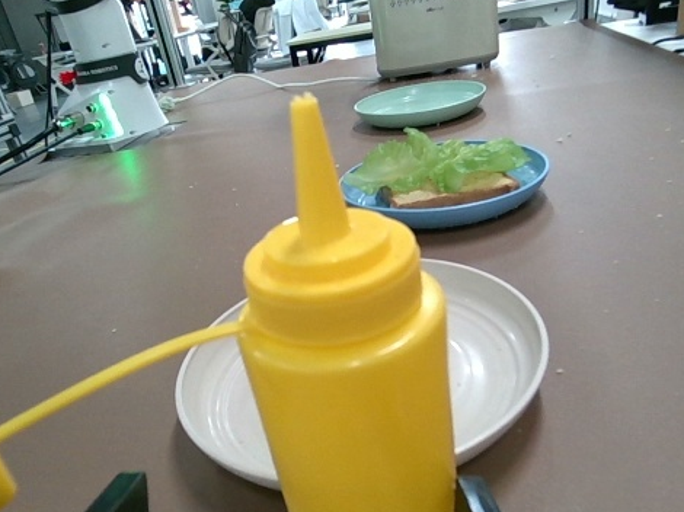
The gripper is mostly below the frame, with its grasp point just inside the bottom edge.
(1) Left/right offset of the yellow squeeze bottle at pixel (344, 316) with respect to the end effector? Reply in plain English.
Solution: Maybe 1.1 cm right.
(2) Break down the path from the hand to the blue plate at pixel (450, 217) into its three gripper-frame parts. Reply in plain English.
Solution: About 10.1 cm right, 8.1 cm up and 30.6 cm forward.
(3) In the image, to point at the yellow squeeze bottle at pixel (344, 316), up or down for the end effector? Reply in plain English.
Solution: In the picture, up.
